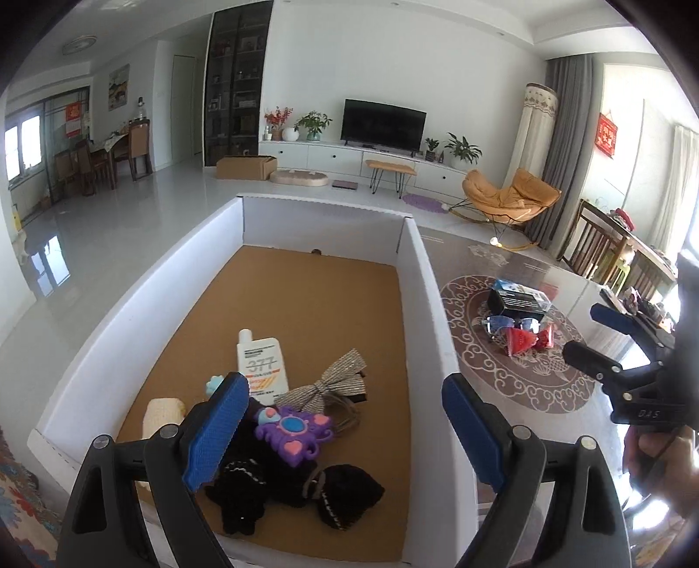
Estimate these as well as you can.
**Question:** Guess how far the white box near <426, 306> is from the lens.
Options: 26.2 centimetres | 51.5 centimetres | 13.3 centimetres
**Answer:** 26.2 centimetres

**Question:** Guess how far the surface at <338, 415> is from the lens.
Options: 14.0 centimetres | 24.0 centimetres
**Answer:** 24.0 centimetres

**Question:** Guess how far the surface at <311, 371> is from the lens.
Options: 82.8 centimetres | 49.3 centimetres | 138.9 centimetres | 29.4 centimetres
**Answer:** 29.4 centimetres

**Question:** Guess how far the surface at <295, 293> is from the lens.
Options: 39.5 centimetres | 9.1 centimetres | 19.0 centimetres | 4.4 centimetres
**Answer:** 39.5 centimetres

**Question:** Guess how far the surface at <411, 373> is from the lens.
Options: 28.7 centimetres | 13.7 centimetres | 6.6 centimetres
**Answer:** 28.7 centimetres

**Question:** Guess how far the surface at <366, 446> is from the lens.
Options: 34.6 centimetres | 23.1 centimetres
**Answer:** 23.1 centimetres

